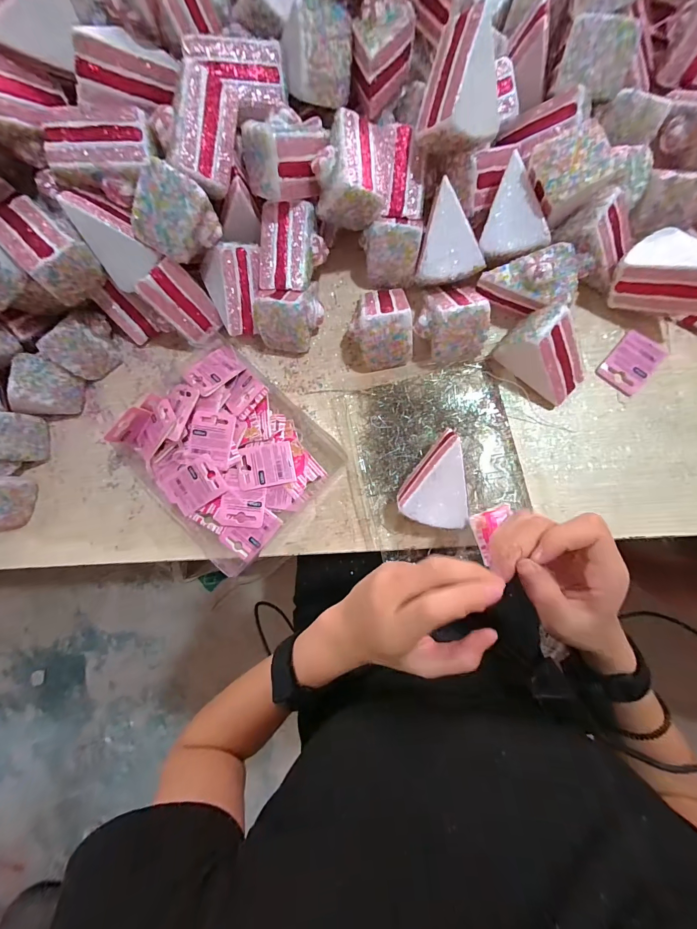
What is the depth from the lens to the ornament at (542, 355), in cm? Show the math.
Edge pixels: (568, 306), (508, 373)
True size across the view ≈ 8.8 cm
Size in pixels = √((568 − 508)² + (373 − 306)²) = 90 px
Focal length ≈ 360 px
Depth = focal length × true size ÷ size in pixels = 360 × 8.8 ÷ 90 = 35.2 cm
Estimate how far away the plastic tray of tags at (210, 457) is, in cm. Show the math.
Edge pixels: (148, 395), (283, 528)
True size across the view ≈ 20.3 cm
Size in pixels = √((283 − 148)² + (528 − 395)²) = 190 px
Depth = focal length × true size ÷ size in pixels = 360 × 20.3 ÷ 190 = 38.5 cm
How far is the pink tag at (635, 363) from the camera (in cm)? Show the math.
Edge pixels: (649, 338), (612, 387)
True size across the view ≈ 6.5 cm
Size in pixels = √((649 − 612)² + (387 − 338)²) = 61 px
Depth = focal length × true size ÷ size in pixels = 360 × 6.5 ÷ 61 = 38.4 cm
